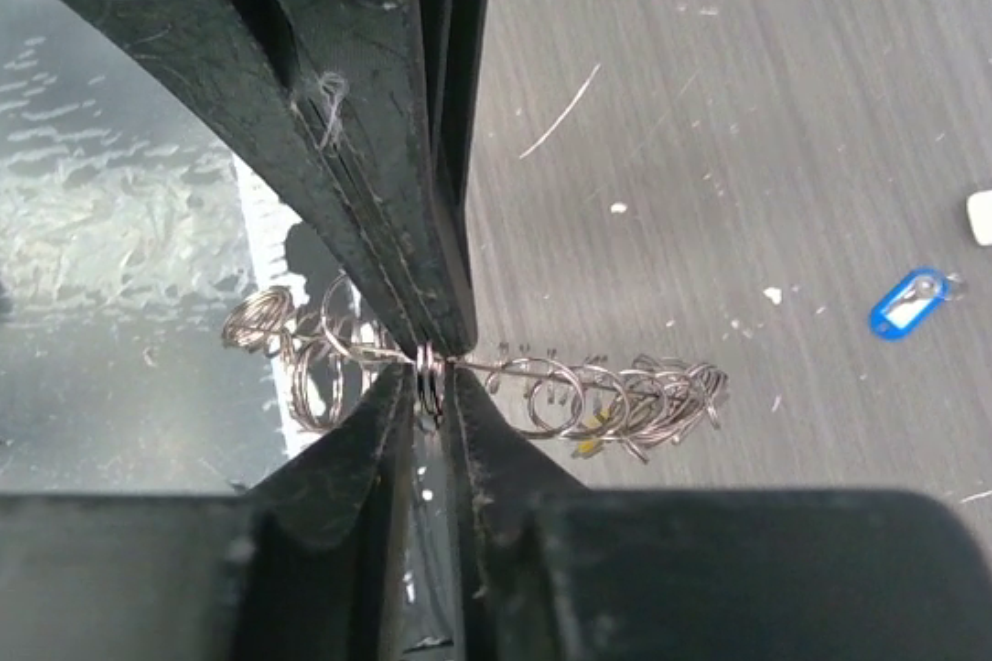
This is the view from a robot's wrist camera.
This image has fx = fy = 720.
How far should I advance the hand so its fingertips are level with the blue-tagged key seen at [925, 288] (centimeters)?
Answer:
approx. 18.3 centimeters
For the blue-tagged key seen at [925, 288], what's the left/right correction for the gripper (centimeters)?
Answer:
28.4 centimeters to the right
